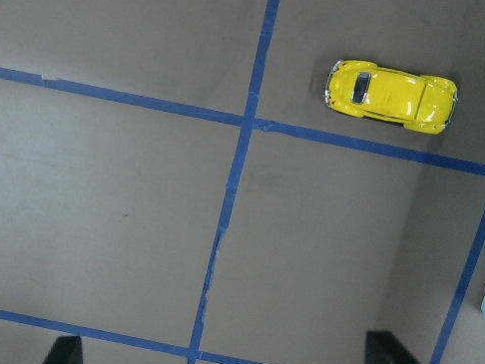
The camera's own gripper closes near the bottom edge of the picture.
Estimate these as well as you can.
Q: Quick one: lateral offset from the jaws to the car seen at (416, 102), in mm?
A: Right 176 mm.
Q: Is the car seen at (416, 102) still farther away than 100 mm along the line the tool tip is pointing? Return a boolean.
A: True
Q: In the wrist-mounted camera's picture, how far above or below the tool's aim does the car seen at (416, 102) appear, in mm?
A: Up 99 mm.
